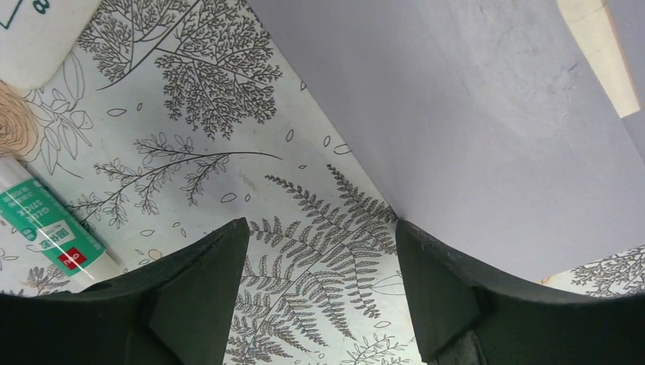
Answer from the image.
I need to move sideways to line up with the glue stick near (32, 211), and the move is 13.1 centimetres left.
